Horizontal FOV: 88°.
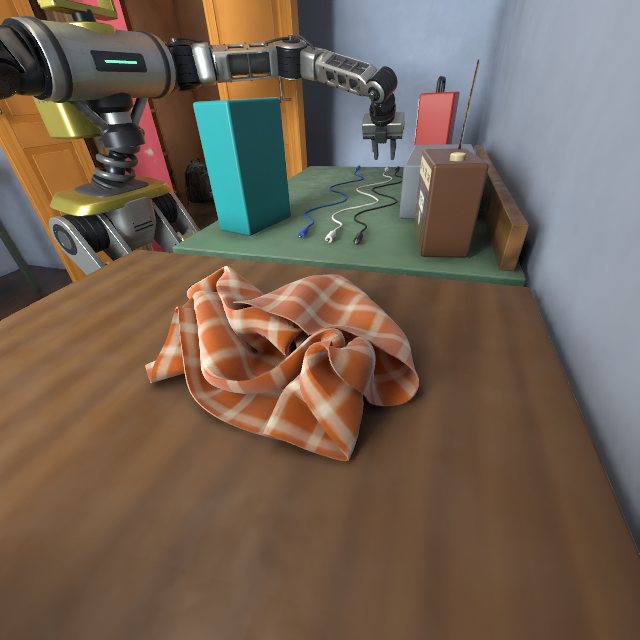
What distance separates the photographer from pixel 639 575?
0.170 meters

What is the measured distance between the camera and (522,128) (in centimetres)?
60.0

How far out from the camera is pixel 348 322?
0.316 m

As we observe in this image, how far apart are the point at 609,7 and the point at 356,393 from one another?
0.455 metres

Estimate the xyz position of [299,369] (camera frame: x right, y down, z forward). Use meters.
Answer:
(-0.016, 0.040, 0.261)

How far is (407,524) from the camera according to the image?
0.637ft

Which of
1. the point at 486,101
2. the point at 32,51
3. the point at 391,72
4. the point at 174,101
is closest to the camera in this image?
the point at 32,51

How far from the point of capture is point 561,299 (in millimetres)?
339

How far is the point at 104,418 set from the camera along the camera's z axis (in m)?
0.270

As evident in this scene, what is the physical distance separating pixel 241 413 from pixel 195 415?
0.128 ft

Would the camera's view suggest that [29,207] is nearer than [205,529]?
No

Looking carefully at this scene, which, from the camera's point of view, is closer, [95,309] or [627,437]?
[627,437]

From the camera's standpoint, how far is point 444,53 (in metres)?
1.166

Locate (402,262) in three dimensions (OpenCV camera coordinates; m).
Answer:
(0.123, -0.086, 0.487)

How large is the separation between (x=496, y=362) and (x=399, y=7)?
4.596 ft

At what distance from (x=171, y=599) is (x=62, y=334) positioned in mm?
323

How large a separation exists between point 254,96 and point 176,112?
347.0cm

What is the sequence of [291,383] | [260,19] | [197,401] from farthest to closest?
[260,19]
[197,401]
[291,383]

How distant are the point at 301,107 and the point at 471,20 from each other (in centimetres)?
63.6

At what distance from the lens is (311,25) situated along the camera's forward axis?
123.4 centimetres

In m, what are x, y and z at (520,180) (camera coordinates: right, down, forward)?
(0.345, -0.240, 0.563)

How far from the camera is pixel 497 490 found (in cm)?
20.8

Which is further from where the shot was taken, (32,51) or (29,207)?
(29,207)
